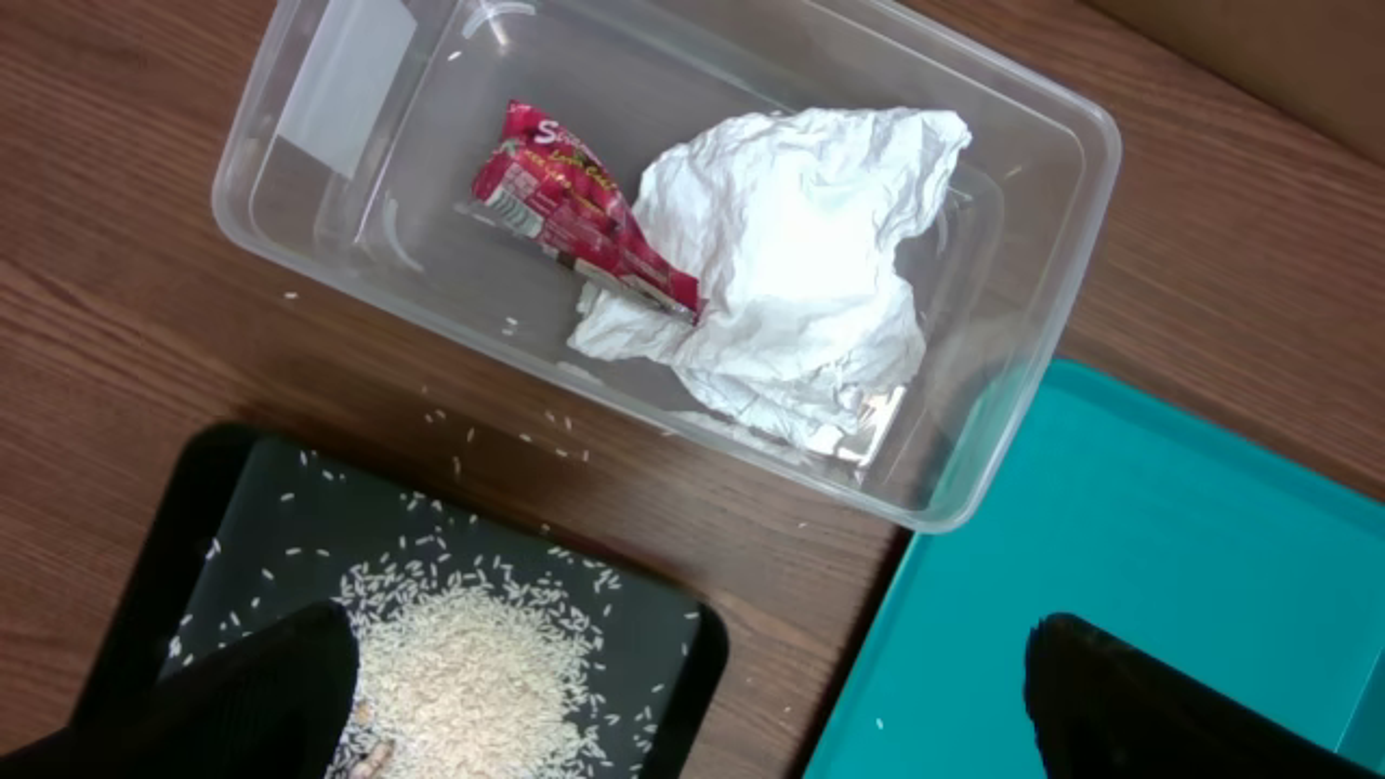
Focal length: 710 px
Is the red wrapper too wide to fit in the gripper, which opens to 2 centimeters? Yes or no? yes
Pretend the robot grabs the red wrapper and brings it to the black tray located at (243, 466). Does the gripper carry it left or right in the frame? left
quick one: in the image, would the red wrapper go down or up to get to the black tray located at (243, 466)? down
